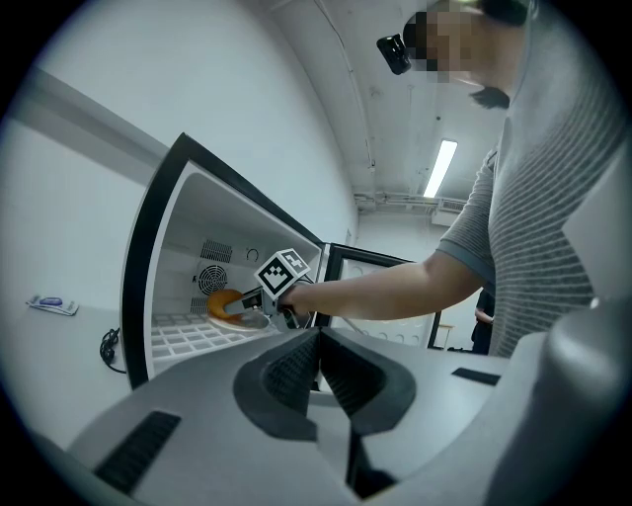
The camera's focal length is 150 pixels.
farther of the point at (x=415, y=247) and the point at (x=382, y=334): the point at (x=415, y=247)
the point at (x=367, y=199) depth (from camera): 3293mm
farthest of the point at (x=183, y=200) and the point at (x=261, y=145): the point at (x=261, y=145)
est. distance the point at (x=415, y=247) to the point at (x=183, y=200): 3964mm
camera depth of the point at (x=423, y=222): 3218mm
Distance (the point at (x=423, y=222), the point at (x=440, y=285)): 3993mm
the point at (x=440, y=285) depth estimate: 181mm
